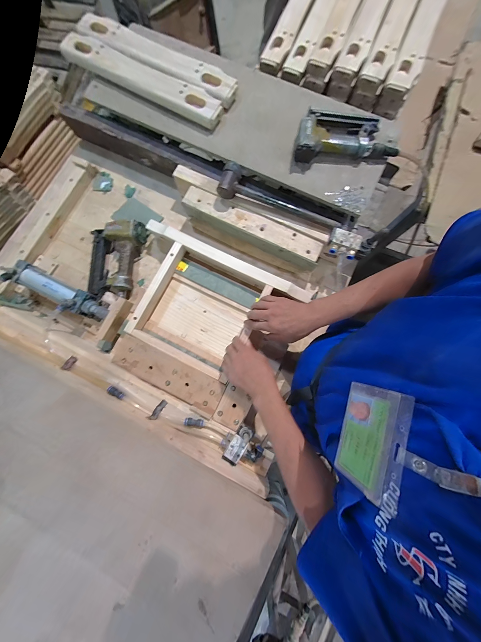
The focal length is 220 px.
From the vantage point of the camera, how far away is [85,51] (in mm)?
643

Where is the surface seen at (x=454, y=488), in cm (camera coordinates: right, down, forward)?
(14.7, 11.5, 15.2)

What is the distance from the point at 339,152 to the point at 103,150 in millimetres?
744

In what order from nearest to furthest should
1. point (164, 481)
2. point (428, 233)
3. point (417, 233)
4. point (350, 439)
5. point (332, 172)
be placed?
point (350, 439) < point (164, 481) < point (332, 172) < point (428, 233) < point (417, 233)

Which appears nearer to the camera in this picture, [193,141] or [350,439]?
[350,439]

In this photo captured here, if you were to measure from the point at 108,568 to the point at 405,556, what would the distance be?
1.655 ft

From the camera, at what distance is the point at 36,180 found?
1371 mm

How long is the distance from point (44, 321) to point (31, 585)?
1.800ft

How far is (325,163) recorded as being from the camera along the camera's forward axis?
0.558m

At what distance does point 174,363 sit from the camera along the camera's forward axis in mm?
545

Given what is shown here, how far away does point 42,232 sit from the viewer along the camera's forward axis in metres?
0.647

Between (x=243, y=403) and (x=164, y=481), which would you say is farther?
(x=243, y=403)

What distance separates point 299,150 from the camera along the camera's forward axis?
1.754ft

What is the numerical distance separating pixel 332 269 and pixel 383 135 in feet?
1.110

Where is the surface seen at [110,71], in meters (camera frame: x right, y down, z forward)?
(-0.362, -0.694, 0.620)

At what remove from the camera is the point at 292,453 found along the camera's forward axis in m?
0.381

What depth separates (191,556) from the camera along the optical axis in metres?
0.403

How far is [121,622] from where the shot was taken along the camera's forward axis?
15.34 inches

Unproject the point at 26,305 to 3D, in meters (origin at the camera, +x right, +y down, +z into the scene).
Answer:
(-0.621, -0.043, 0.644)

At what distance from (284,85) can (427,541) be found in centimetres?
89.9

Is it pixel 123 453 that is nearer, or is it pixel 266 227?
pixel 123 453

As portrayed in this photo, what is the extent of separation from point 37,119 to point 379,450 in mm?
2128

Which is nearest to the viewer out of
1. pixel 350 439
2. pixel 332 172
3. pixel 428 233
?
pixel 350 439
